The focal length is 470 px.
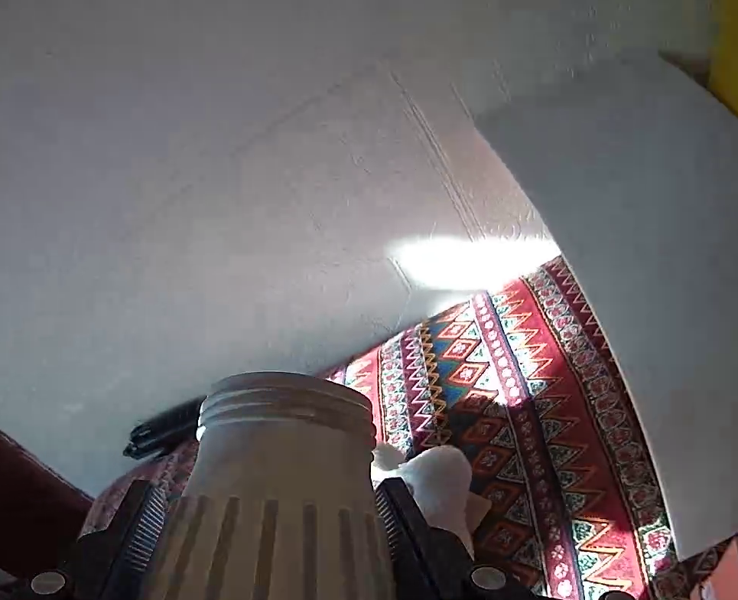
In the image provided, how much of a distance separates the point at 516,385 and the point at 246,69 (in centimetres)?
47.0

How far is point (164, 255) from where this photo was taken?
62.5 cm

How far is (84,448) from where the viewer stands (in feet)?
2.678

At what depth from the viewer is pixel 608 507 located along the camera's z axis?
0.326 m

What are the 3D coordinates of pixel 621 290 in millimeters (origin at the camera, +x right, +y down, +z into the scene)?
(230, -16, 381)

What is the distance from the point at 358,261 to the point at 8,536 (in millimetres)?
1628

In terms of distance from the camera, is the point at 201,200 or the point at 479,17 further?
the point at 201,200

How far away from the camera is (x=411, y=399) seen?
541mm

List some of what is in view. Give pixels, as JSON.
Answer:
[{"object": "ribbed white cup", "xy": [279, 533]}]

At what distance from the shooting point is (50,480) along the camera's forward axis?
2.853 ft

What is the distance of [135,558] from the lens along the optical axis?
0.076m

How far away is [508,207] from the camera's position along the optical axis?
63.7 cm

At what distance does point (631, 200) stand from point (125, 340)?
738mm

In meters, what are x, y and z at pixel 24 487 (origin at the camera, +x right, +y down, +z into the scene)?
(-0.860, 0.462, 0.882)

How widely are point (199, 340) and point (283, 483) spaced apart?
66.4 centimetres

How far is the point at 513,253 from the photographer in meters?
0.676

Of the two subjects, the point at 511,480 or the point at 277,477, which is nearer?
the point at 277,477

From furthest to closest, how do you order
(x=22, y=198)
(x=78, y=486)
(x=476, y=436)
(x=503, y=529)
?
(x=78, y=486) → (x=22, y=198) → (x=476, y=436) → (x=503, y=529)
